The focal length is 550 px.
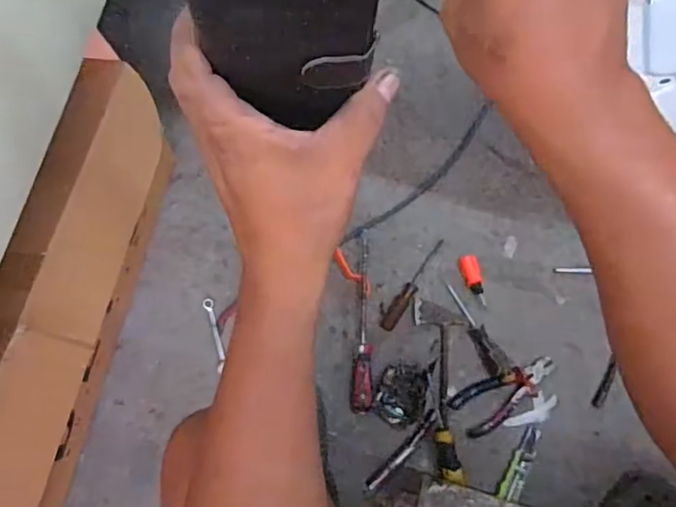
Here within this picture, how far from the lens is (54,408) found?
25.01 inches

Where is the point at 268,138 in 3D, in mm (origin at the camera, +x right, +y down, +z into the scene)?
(-35, -57, 271)

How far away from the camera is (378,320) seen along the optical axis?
93.2 cm

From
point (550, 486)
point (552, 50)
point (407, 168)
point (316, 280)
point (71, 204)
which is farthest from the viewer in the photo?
point (407, 168)

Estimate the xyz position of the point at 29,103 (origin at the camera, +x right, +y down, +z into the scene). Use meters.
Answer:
(-0.260, -0.127, 0.442)

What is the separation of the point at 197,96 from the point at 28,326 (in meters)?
0.469

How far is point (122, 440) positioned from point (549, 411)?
688mm

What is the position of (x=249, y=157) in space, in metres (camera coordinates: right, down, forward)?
(-0.045, -0.048, 0.275)

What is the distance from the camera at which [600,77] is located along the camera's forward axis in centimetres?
26.6

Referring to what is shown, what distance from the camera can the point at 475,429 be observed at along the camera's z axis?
2.921 ft

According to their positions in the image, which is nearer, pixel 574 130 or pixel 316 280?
pixel 574 130

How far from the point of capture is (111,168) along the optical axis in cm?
68.6

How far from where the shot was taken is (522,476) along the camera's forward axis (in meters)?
0.870

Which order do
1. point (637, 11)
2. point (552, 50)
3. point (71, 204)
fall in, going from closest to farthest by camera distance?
point (552, 50) → point (637, 11) → point (71, 204)

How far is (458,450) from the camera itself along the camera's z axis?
2.898 ft

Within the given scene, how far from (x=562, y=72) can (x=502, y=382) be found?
2.351 feet

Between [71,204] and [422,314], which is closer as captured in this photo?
[71,204]

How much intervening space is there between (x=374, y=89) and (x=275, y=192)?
7.4 centimetres

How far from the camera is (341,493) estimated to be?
2.765 ft

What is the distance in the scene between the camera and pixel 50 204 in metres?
0.620

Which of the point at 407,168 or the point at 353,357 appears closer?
the point at 353,357

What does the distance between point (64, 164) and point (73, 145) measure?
2.7 centimetres

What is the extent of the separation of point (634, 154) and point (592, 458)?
0.736m
